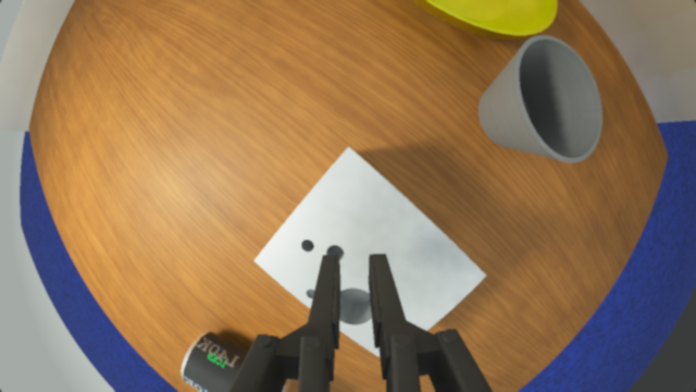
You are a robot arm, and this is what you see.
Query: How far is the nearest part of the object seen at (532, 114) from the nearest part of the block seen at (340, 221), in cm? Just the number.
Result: 8
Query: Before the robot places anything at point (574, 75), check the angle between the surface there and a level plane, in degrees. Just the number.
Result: 81
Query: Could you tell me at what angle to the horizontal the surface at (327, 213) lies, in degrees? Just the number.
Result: 0
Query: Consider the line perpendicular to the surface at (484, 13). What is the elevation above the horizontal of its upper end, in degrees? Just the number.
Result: 90
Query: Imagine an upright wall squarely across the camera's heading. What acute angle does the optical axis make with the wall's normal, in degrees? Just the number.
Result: 81
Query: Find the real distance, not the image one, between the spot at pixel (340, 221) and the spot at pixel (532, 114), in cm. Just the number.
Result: 19
